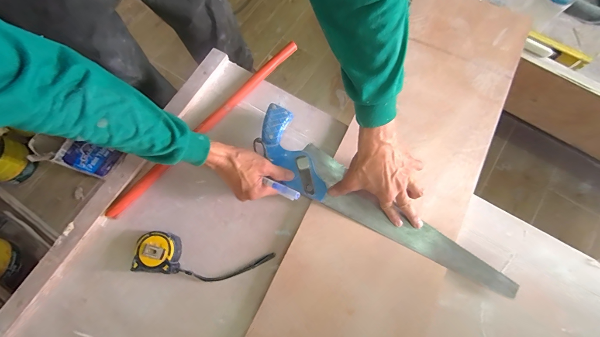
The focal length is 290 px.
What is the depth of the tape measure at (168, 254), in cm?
46.6
